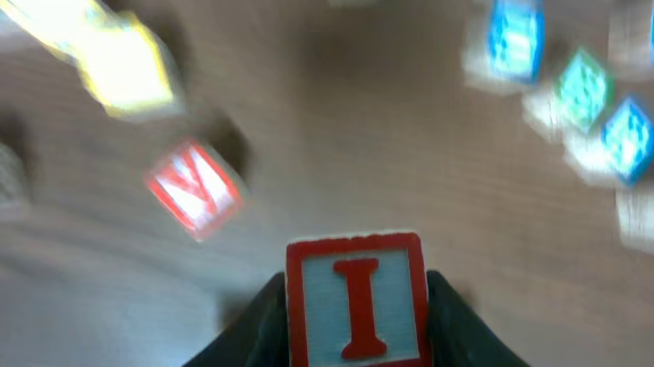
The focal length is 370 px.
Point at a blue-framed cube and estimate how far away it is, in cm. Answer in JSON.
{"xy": [628, 134], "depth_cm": 20.9}
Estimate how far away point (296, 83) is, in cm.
20.6
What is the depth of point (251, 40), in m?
0.20
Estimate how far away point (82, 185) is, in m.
0.19
